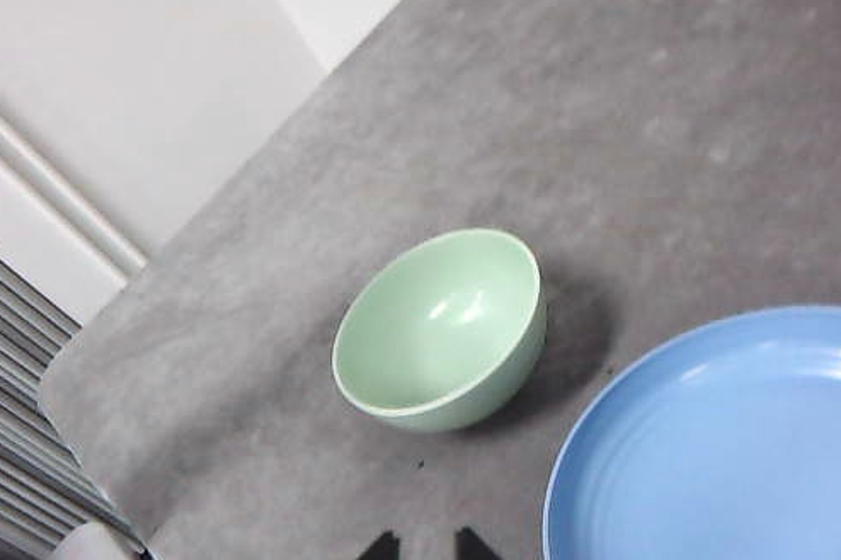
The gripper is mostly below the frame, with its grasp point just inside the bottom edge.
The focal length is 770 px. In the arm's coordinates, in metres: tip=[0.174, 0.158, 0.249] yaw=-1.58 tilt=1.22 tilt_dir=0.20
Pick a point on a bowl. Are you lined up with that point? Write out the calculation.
Bowl: at (443, 329)
Spot straight below the gripper: below the picture
Gap right in the picture ≈ -0.103 m
Gap up in the picture ≈ 0.315 m
Picture right, in the arm's axes = (cos(yaw), sin(yaw)) = (cos(-1.58), sin(-1.58)) = (-0.009, -1.000)
Picture up, in the arm's axes = (-sin(yaw), cos(yaw)) = (1.000, -0.009)
Move = gap right × picture right + gap up × picture up = -0.103 × (-0.009, -1.000) + 0.315 × (1.000, -0.009) = (0.316, 0.100) m
Target = tip + move = (0.174, 0.158) + (0.316, 0.100) = (0.490, 0.258) m
Distance to move = √(0.316² + 0.100²) = 0.331 m
Lined up (within 0.02 m)? 0.331 ≥ 0.02, so no
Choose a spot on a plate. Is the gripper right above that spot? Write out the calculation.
Plate: at (768, 528)
Spot straight below the gripper: below the picture
Gap right in the picture ≈ 0.042 m
Gap up in the picture ≈ 0.120 m
Picture right, in the arm's axes = (cos(yaw), sin(yaw)) = (cos(-1.58), sin(-1.58)) = (-0.009, -1.000)
Picture up, in the arm's axes = (-sin(yaw), cos(yaw)) = (1.000, -0.009)
Move = gap right × picture right + gap up × picture up = 0.042 × (-0.009, -1.000) + 0.120 × (1.000, -0.009) = (0.120, -0.043) m
Target = tip + move = (0.174, 0.158) + (0.120, -0.043) = (0.294, 0.115) m
Distance to move = √(0.120² + (-0.043)²) = 0.127 m
Lined up (within 0.02 m)? 0.127 ≥ 0.02, so no
